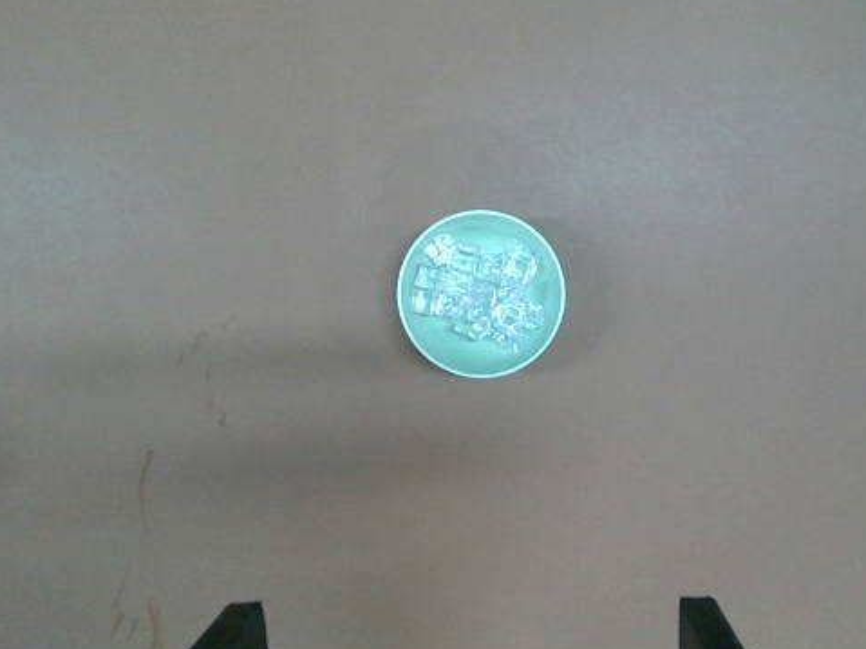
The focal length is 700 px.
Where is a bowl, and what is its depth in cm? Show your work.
Location: (481, 291)
Edge pixels: (396, 293), (564, 293)
Apparent size = 564 - 396 = 168 px
Real size ≈ 13.7 cm
Depth = focal length * real size / apparent size = 700 * 13.7 / 168 = 57.1 cm
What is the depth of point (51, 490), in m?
0.641
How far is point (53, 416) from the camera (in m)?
0.629
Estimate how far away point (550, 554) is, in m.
0.655
